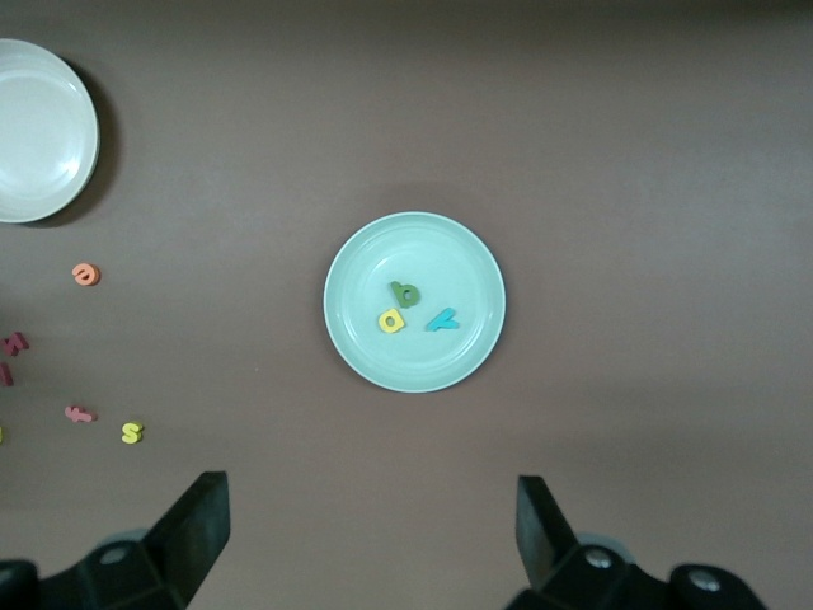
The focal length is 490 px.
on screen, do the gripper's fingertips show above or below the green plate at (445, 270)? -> Below.
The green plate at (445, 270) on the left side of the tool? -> No.
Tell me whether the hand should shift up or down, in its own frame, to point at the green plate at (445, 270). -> Up.
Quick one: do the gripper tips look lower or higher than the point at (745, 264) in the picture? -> Lower.
